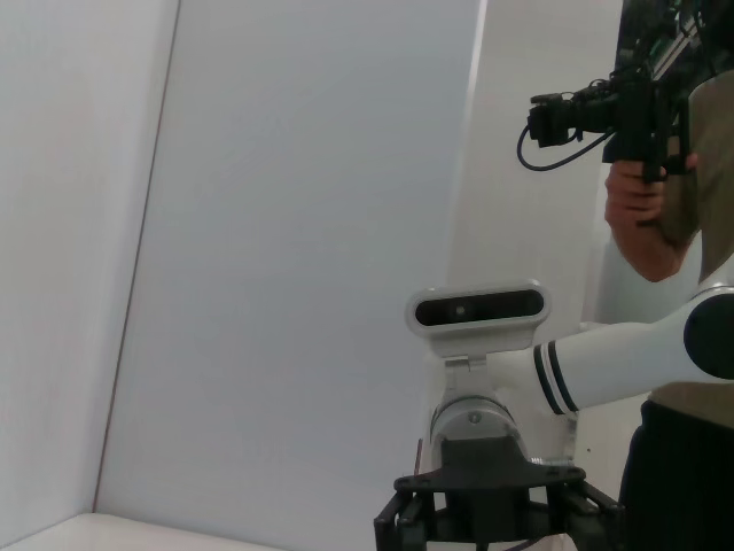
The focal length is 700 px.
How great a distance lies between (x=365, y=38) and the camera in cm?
86.7

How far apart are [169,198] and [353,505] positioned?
43.8 centimetres

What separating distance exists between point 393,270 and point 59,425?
1.360 feet

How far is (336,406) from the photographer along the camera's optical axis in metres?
0.846

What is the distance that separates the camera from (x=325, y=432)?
845mm

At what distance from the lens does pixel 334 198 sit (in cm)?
85.9

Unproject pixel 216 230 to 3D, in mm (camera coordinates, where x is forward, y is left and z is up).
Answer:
(867, 178, 60)

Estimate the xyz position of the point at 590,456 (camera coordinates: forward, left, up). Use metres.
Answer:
(1.632, -0.534, -0.412)

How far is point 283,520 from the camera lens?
0.842 meters

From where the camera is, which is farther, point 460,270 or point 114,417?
point 460,270

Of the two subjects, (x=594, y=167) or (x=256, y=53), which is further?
(x=594, y=167)

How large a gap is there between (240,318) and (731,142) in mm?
646

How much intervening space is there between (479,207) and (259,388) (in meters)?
0.996

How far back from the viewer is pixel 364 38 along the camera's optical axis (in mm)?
867

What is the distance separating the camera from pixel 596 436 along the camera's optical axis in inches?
64.22

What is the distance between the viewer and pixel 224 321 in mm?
861

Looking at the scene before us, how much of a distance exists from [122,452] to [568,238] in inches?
47.13

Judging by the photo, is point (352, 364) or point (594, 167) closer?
point (352, 364)

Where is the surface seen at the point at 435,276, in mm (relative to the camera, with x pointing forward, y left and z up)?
(847, -92, 3)

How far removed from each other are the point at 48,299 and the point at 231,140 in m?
0.290

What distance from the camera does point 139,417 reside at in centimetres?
86.3
